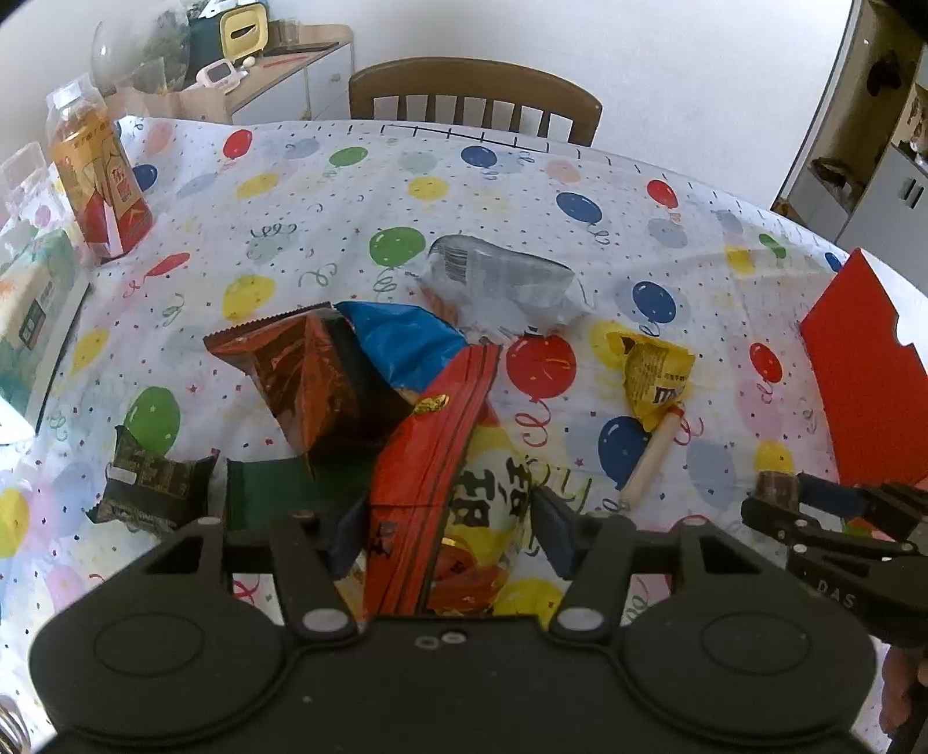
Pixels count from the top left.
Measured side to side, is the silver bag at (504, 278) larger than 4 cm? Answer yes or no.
yes
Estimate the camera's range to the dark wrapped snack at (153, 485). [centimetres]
16.8 cm
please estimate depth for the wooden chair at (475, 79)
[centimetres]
61.3 cm
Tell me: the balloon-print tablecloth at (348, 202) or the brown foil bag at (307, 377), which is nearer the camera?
the brown foil bag
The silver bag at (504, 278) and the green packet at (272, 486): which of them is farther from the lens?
the silver bag
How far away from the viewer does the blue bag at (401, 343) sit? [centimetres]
19.8 cm
